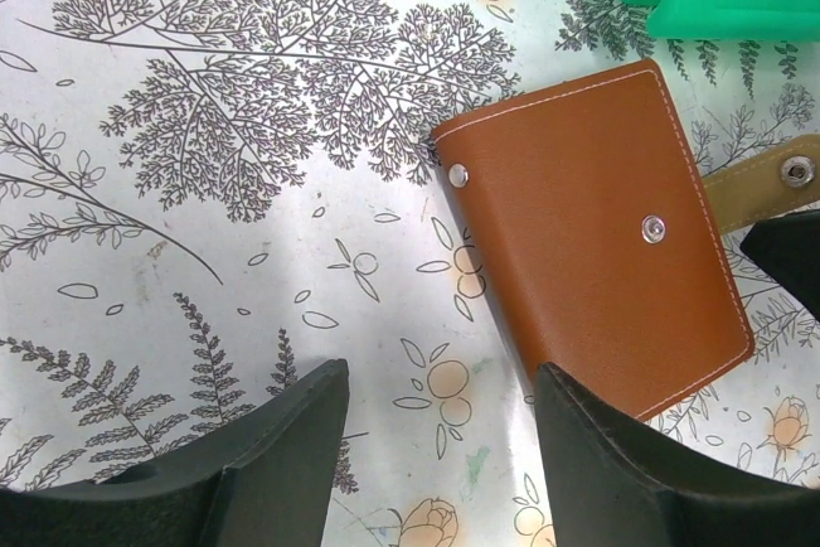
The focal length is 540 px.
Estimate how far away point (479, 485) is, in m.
0.162
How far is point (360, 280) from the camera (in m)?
0.156
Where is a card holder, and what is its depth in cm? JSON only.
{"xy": [595, 242], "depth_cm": 16.3}
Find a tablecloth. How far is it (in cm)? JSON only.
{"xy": [103, 313], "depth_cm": 13.6}
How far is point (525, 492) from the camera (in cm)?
16.6
